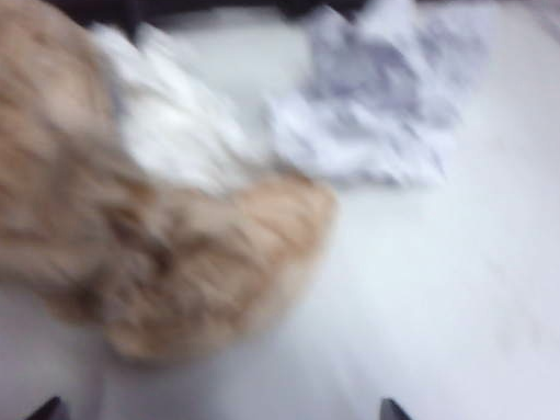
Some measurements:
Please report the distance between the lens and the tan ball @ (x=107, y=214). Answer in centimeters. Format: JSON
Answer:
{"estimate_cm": 10.0}
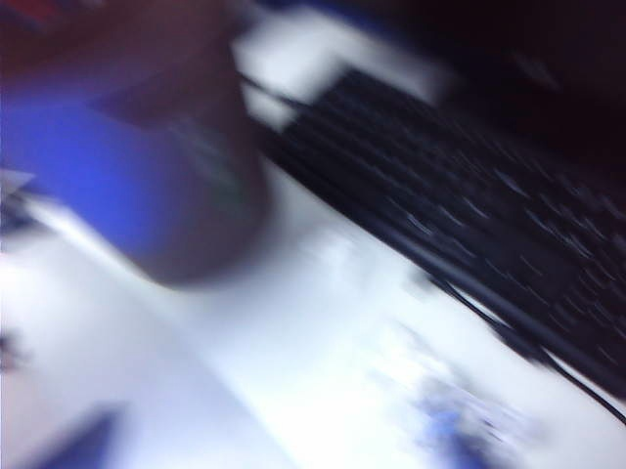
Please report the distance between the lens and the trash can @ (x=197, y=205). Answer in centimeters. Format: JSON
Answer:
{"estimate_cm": 31.8}
